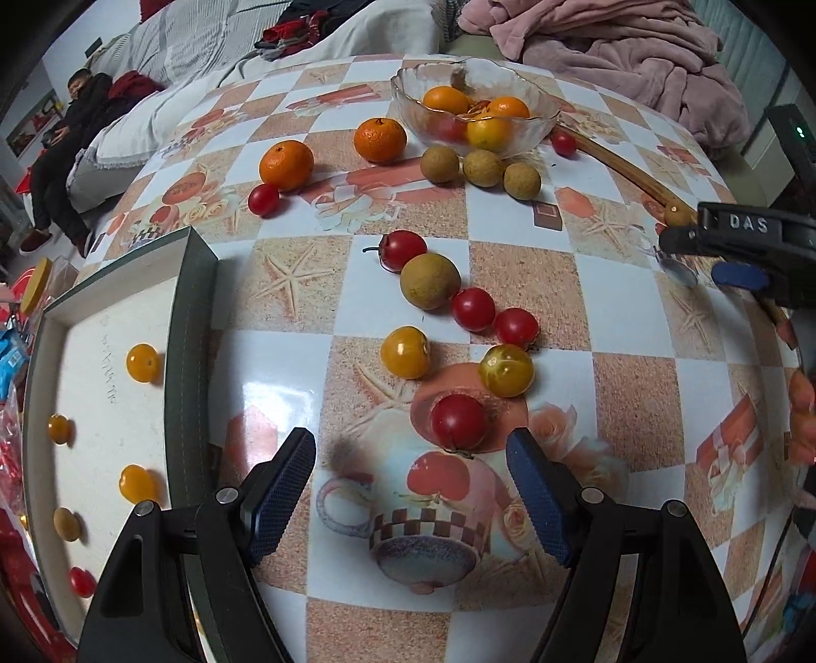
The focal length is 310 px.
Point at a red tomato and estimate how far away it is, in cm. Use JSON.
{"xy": [458, 421], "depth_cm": 11.5}
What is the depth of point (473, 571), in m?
0.109
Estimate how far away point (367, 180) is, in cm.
19.0
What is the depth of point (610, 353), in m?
0.143
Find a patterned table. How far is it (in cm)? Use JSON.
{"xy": [286, 388], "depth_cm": 14.0}
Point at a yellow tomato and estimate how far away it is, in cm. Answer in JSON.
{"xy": [506, 370], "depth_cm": 12.3}
